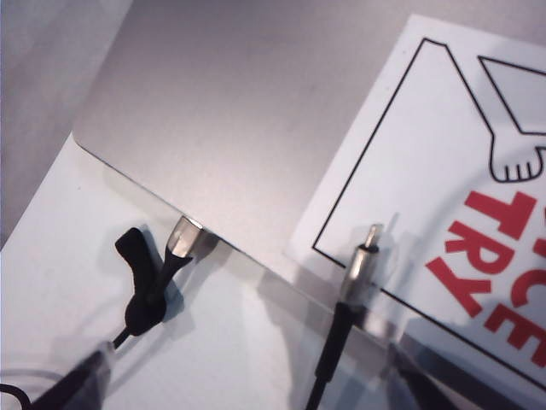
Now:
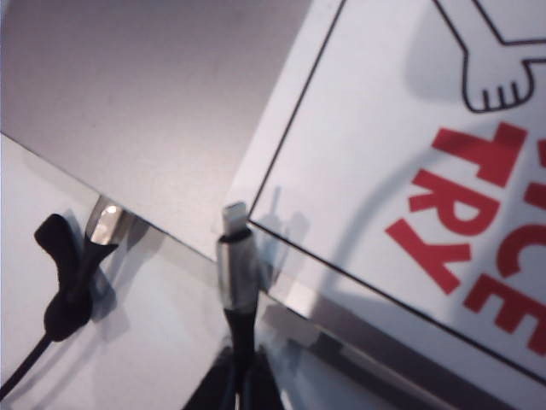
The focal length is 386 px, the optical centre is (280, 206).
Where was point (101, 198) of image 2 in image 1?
[182, 219]
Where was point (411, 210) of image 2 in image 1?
[447, 251]
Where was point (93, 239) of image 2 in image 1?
[174, 252]
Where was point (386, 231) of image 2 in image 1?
[426, 265]
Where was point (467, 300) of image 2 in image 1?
[487, 322]
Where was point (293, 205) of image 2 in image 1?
[351, 239]
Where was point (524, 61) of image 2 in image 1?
[537, 148]
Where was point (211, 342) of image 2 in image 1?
[267, 345]
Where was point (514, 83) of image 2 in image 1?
[528, 163]
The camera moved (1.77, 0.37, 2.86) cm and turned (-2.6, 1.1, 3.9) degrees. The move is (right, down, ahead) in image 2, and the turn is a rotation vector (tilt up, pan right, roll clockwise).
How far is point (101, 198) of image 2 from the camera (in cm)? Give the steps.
In image 1: (182, 219)
Lens distortion: small
Corrected for the turn = (182, 219) rotated by (2.6, -1.1, -3.9) degrees = (175, 208)
Shift in x = 175 − 101 = 74 px
Pixels from centre = 175 − 280 = -105 px
Depth = (focal length × move right − pixels from centre × move ahead) / shift = (386 × 1.77 − (-105) × 2.86) / 74 = (683.22 − (-300.3)) / 74 = 983.52 / 74 = 13.3 cm
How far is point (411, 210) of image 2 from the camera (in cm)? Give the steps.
In image 1: (447, 251)
Lens distortion: small
Corrected for the turn = (447, 251) rotated by (2.6, -1.1, -3.9) degrees = (440, 222)
Shift in x = 440 − 411 = 29 px
Pixels from centre = 440 − 280 = 160 px
Depth = (focal length × move right − pixels from centre × move ahead) / shift = (386 × 1.77 − 160 × 2.86) / 29 = (683.22 − 457.6) / 29 = 225.62 / 29 = 7.8 cm
